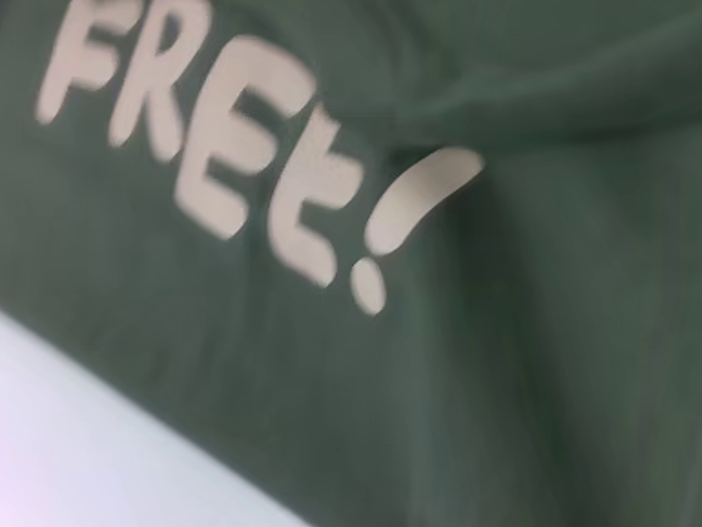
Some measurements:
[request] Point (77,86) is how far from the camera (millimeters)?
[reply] Close to 358 millimeters.
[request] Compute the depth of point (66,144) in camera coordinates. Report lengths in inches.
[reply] Close to 14.1 inches.
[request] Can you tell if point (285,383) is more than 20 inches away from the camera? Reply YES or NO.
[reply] NO
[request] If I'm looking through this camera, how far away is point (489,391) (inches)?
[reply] It's roughly 9.8 inches from the lens.
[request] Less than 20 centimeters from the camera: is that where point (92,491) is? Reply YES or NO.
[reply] NO
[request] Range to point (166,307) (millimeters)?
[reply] Around 320 millimeters.
